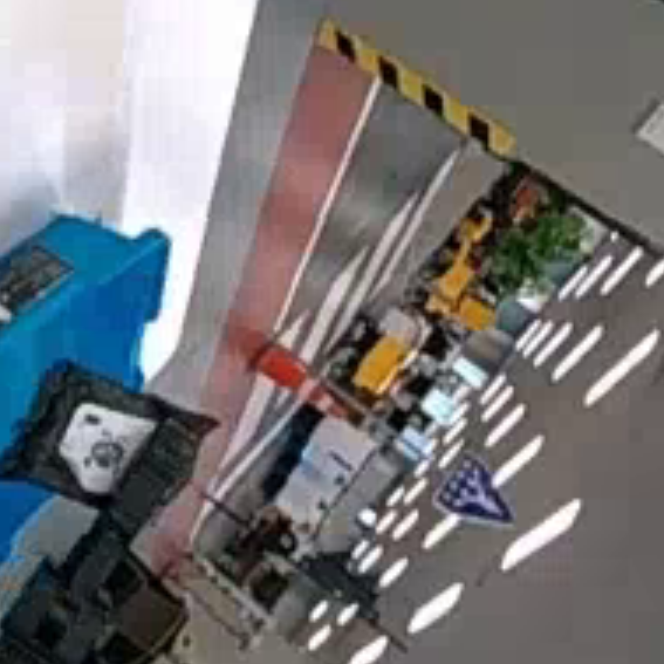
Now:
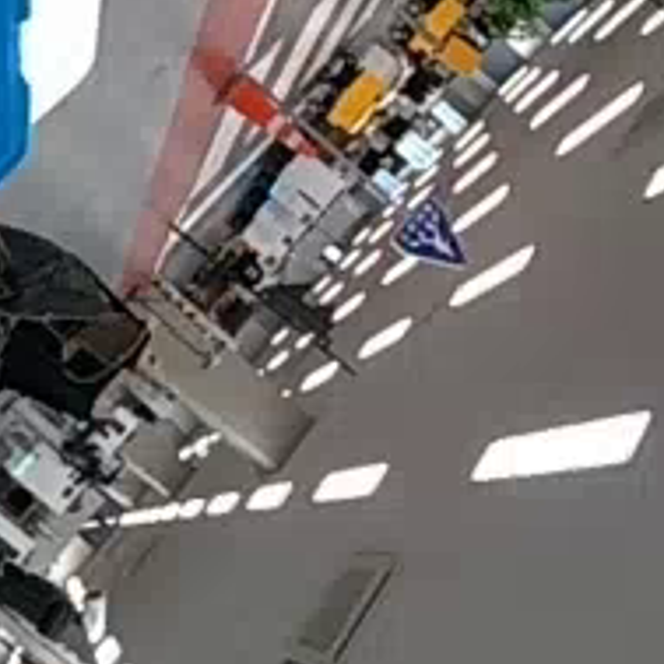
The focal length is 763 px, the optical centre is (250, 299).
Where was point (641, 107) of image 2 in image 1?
[661, 353]
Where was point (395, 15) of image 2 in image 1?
[409, 281]
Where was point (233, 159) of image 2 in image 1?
[264, 425]
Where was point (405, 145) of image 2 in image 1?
[430, 402]
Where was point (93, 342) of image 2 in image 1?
[129, 625]
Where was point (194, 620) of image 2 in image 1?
out of view
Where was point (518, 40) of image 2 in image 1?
[527, 297]
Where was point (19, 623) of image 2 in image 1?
out of view
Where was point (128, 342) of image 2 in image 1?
[166, 624]
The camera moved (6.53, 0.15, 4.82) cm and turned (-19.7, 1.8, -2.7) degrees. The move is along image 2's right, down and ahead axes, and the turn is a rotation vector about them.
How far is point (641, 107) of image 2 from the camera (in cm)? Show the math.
Same point in image 1: (661, 353)
Lens distortion: small
Corrected for the turn = (661, 353) rotated by (19.7, -1.8, 2.7) degrees = (646, 106)
Shift in x = 646 − 641 = 5 px, too small to triangulate
Depth by eye ≈ 642.8 cm
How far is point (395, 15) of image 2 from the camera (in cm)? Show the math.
Same point in image 1: (409, 281)
Lens distortion: small
Corrected for the turn = (409, 281) rotated by (19.7, -1.8, 2.7) degrees = (401, 14)
Shift in x = 401 − 395 = 6 px, too small to triangulate
Depth by eye ≈ 952.0 cm
